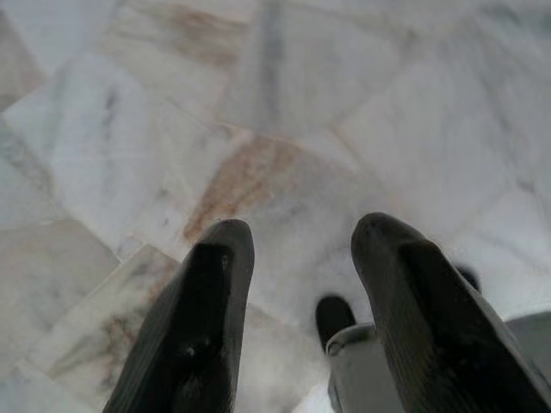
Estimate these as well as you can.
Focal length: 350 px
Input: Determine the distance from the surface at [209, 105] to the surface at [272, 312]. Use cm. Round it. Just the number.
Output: 45
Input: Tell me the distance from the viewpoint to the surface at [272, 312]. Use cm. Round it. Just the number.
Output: 66
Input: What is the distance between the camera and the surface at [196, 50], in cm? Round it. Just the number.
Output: 80
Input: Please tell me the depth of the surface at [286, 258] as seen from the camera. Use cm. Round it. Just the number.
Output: 67
